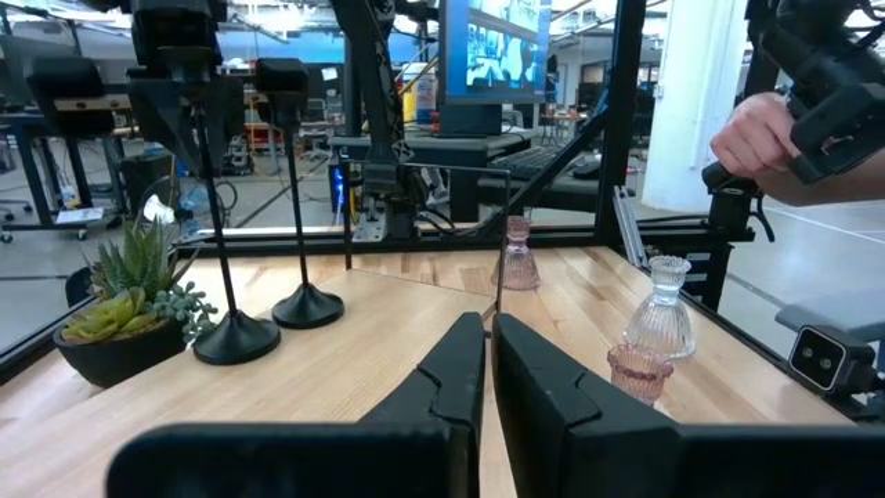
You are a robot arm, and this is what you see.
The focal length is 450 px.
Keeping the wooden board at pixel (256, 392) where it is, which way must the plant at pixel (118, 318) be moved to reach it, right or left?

right

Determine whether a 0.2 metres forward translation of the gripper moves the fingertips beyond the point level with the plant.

nope

